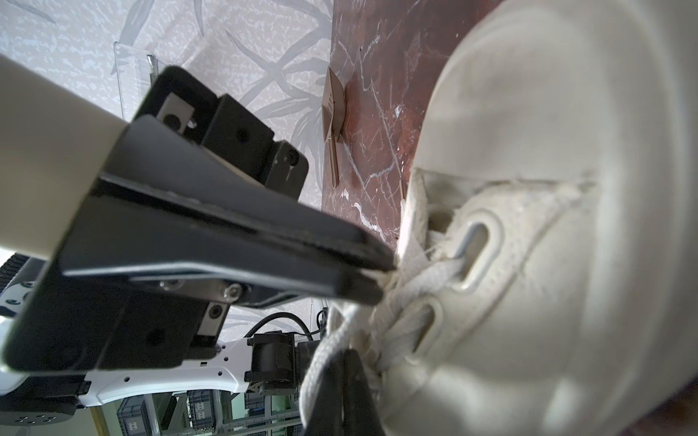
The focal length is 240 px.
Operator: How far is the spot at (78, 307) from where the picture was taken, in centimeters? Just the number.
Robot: 7.0
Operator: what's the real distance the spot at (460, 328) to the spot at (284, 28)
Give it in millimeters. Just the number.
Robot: 666
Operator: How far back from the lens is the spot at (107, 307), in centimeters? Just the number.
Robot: 7.5
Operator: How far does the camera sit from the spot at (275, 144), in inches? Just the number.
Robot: 4.8
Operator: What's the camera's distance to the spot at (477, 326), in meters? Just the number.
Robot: 0.066
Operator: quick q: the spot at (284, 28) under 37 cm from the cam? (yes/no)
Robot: No
